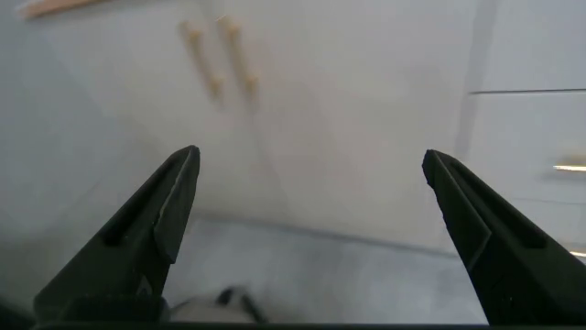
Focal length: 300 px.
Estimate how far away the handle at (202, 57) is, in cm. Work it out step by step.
Real span ≈ 14.5 cm
Edge pixels: (186, 21), (219, 93)
Apparent span = √((219 - 186)² + (93 - 21)²) = 79 px
Depth = focal length · real span / apparent span = 300 · 14.5 / 79 = 55.1 cm
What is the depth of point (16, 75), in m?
0.627
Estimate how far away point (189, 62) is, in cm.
57.0
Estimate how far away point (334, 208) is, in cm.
81.9
